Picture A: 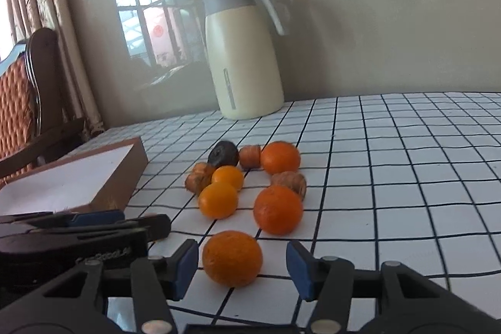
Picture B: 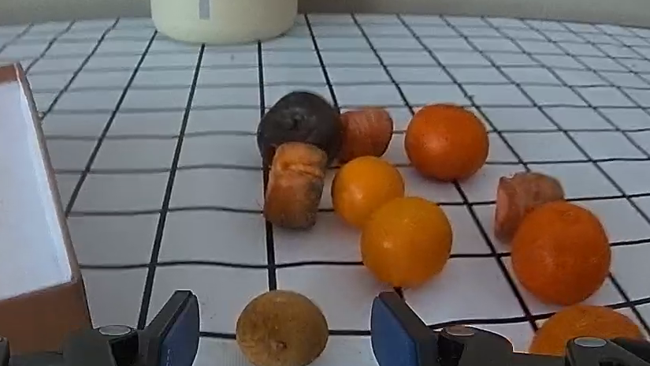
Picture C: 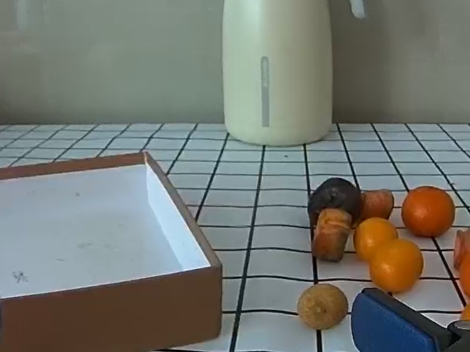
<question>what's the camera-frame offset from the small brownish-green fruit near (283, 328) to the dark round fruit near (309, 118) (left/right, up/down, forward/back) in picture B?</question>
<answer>Right by 1.2 cm, up by 7.2 cm, forward by 11.4 cm</answer>
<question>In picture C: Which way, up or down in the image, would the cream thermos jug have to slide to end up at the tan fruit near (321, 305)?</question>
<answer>Down</answer>
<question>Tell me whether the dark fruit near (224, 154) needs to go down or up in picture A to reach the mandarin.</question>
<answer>Down</answer>
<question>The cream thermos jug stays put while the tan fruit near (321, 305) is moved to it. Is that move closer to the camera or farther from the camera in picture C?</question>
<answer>Farther</answer>
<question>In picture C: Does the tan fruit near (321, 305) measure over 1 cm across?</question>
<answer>Yes</answer>
